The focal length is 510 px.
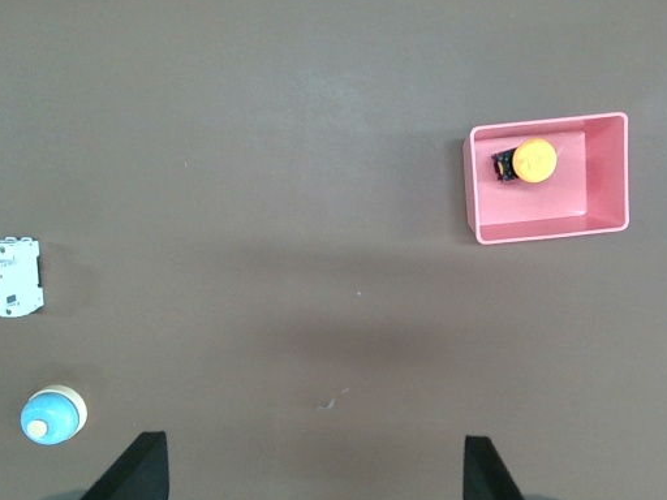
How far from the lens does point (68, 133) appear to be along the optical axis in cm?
54.0

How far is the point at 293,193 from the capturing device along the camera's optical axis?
0.539 m

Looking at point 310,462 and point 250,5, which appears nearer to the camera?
point 250,5

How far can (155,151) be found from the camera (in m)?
0.539

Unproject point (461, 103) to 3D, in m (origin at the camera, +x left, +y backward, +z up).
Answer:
(-0.133, -0.520, 0.151)

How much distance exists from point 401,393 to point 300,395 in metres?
0.116

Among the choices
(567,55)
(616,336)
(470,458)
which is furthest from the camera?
(616,336)

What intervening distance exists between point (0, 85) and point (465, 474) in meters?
0.597

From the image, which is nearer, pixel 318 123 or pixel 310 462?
pixel 318 123

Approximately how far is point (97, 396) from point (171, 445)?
10.2 cm

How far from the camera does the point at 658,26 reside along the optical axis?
500 mm

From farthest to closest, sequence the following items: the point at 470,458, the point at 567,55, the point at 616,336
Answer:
the point at 616,336 > the point at 567,55 > the point at 470,458

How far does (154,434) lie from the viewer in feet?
0.473

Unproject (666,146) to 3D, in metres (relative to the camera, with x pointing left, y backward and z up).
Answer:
(-0.351, -0.516, 0.109)

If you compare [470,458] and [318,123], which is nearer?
[470,458]

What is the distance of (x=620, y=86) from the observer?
510mm

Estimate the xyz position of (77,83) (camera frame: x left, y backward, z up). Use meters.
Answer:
(0.264, -0.533, 0.171)

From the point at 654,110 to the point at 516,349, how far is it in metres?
0.291

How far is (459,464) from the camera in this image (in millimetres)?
576

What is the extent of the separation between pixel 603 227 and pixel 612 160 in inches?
2.53

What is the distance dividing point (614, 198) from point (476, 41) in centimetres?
20.9

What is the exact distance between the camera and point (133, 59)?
1.728 ft

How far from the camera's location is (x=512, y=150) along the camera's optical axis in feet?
1.609
